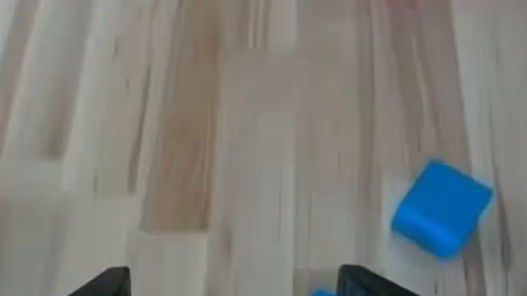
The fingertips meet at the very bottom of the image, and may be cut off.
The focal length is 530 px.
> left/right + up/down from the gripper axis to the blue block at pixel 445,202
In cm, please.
right by 10.0; down by 2.3
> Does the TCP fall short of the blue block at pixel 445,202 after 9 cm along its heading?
Yes.
